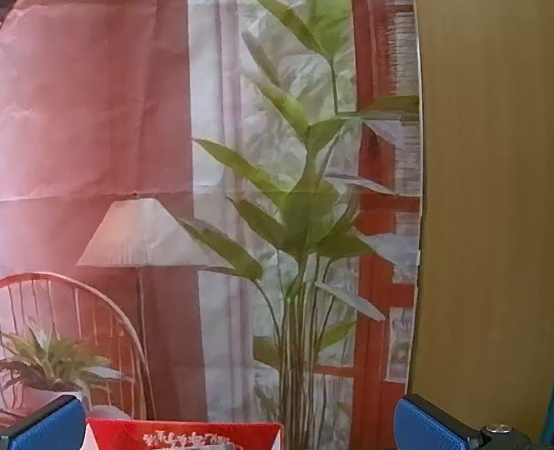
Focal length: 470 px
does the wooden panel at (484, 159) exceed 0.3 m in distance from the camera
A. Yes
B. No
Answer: A.
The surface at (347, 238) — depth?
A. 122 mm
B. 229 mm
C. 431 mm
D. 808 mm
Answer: D.
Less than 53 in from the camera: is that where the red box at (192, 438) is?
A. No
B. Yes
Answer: B.
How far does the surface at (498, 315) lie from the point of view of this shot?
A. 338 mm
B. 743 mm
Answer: B.
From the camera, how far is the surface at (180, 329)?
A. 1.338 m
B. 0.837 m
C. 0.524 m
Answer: B.
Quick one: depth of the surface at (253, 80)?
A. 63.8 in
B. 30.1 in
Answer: B.
